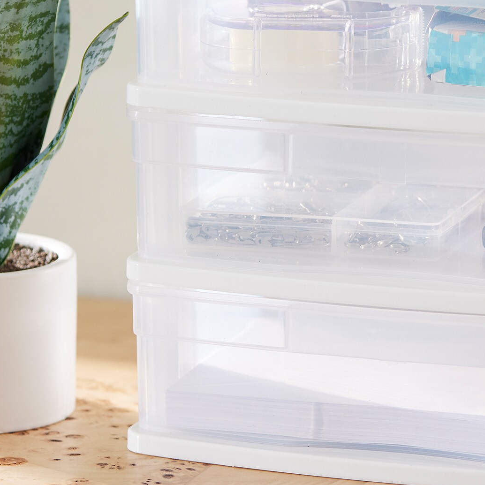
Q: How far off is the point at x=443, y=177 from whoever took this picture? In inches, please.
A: 39.9 inches
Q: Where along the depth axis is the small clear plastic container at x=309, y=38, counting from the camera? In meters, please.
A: 1.018 meters
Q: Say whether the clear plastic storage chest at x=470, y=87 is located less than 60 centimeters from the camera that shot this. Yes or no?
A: no
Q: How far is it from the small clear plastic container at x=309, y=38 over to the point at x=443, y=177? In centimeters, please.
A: 9.4 centimeters
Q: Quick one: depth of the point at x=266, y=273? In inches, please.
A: 40.3 inches
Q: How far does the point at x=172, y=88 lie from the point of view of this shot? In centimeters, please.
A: 102.3 centimeters
